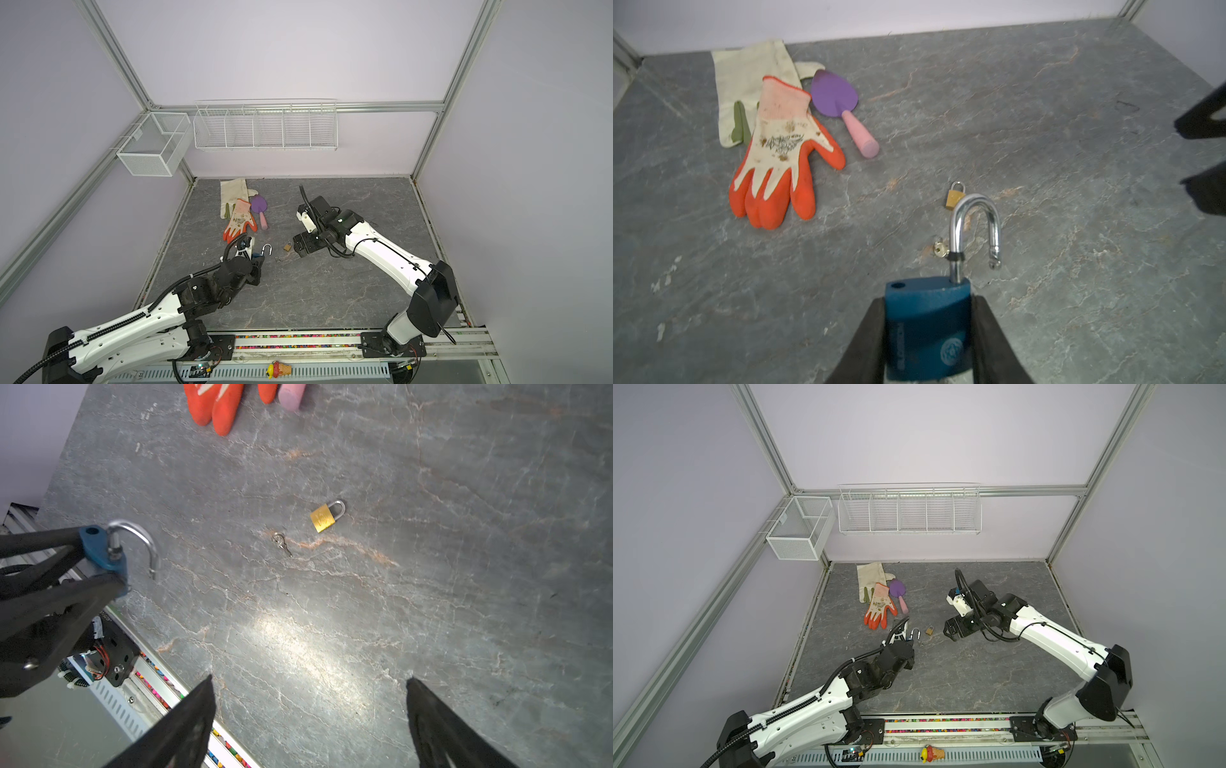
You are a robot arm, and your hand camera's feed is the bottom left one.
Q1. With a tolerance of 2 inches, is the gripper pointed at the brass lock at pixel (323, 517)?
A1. yes

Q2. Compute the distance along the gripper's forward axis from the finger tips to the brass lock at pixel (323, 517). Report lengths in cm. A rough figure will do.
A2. 19 centimetres

